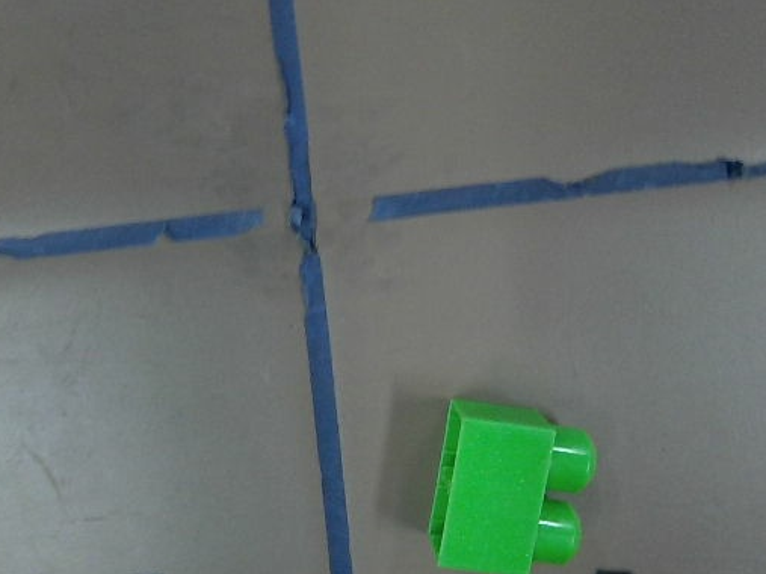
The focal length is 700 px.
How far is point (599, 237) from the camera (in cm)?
29.4
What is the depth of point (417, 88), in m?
0.287
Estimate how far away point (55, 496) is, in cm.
32.1
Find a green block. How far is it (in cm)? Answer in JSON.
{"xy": [496, 524], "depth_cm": 28.1}
